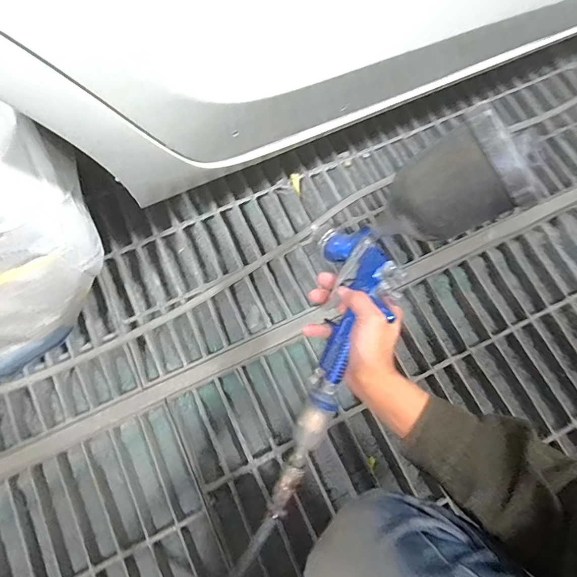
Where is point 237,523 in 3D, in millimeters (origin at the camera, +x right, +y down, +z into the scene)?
(-81, 370, 627)

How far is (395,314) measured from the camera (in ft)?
1.376

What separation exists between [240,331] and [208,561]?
36.1cm

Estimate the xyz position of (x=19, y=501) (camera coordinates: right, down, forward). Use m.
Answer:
(-0.422, 0.334, 0.625)

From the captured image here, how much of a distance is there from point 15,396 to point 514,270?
3.058 ft

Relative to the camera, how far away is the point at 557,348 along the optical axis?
0.727 m

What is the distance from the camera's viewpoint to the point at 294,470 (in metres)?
0.444

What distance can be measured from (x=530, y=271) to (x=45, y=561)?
0.961m

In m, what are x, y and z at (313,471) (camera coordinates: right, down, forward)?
(0.040, 0.296, 0.641)

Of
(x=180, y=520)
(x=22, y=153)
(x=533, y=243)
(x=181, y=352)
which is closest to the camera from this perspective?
(x=22, y=153)

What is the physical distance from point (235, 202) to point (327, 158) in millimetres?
213

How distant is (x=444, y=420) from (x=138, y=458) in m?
0.520

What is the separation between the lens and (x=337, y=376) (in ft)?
1.425

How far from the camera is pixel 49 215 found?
1.374 ft

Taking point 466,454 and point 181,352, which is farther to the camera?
point 181,352

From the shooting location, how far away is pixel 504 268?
2.521 feet

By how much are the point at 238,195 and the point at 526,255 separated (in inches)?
22.84

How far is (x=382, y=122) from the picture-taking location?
2.742 ft

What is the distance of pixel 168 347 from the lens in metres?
0.726

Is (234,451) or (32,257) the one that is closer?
(32,257)

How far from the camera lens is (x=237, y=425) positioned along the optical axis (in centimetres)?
67.0

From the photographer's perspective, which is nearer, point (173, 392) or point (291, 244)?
point (173, 392)

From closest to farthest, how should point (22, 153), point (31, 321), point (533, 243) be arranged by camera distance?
point (22, 153) → point (31, 321) → point (533, 243)
